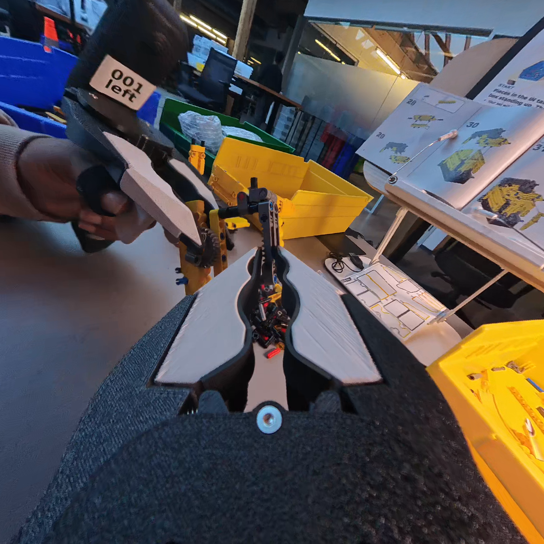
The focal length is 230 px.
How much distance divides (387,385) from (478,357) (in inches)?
11.89

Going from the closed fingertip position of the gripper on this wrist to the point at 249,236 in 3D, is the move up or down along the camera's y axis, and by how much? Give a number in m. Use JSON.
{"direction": "up", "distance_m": 0.046}

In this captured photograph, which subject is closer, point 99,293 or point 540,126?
point 99,293

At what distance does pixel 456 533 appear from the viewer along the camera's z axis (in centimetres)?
3.8

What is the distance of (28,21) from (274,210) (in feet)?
10.182

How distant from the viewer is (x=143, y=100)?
202mm

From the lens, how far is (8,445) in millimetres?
121

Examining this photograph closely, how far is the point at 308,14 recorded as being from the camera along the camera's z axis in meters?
4.599

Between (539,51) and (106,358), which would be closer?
(106,358)

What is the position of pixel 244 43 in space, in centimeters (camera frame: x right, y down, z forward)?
(-52.6, -439.7, 438.7)

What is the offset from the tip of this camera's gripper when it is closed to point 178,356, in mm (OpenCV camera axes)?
(-29, 40, -83)

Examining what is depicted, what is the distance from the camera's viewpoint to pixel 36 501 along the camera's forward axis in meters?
0.111

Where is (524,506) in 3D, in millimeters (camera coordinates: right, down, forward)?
(187, 173, 169)

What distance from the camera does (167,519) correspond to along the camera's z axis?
0.127ft

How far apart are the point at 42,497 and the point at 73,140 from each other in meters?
0.197

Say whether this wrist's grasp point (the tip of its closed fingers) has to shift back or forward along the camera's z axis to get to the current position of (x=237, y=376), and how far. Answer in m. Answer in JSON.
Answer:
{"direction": "back", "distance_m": 0.083}

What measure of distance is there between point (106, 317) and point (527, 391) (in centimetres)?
55.1

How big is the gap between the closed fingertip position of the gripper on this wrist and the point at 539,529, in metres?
0.274

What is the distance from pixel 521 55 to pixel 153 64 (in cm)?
42.7

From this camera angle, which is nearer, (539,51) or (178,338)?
(178,338)

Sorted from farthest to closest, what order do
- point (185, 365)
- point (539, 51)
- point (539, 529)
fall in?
point (539, 51)
point (539, 529)
point (185, 365)

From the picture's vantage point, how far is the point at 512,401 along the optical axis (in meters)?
0.301

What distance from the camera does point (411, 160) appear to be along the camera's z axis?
0.322 m

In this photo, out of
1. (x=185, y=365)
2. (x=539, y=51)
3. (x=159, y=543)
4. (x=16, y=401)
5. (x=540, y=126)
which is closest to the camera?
(x=159, y=543)

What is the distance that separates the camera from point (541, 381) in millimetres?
348

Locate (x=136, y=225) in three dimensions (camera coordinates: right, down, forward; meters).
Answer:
(-0.096, -0.033, 0.163)

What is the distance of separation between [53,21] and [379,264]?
9.317ft
